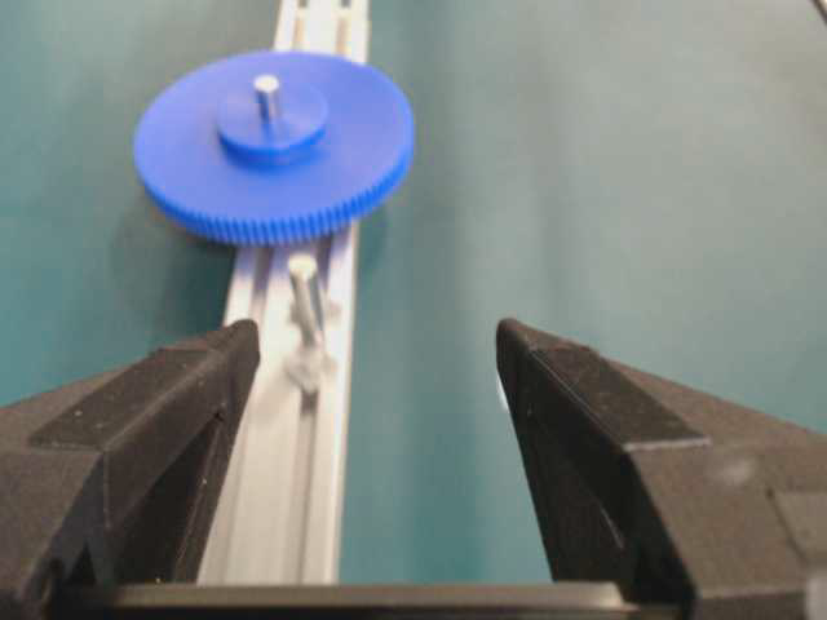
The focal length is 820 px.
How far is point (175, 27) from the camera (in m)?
0.625
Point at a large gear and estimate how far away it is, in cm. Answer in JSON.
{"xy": [248, 173], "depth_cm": 42.9}
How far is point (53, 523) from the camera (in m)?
0.089
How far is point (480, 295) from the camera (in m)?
0.442
